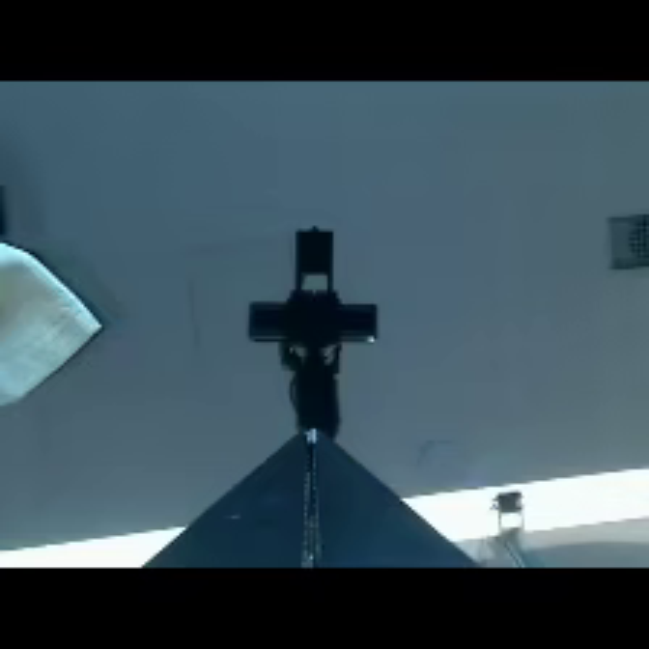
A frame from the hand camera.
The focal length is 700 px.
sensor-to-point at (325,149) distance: 40.9 cm
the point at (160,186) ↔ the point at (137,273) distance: 5.4 cm
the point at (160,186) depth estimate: 41.5 cm
